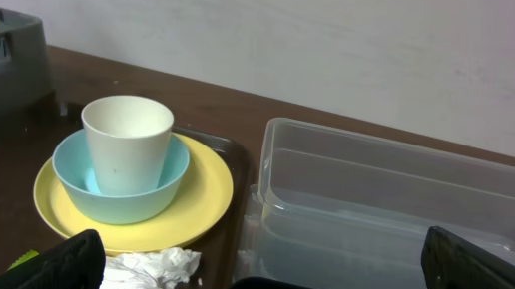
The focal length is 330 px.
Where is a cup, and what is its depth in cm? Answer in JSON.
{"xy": [127, 121], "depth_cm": 30.5}
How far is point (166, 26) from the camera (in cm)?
57.4
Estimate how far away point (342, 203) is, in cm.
37.4
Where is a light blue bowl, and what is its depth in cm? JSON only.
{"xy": [110, 209], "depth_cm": 27.5}
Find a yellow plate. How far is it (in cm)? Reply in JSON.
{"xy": [172, 229], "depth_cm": 29.0}
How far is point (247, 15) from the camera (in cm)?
54.7
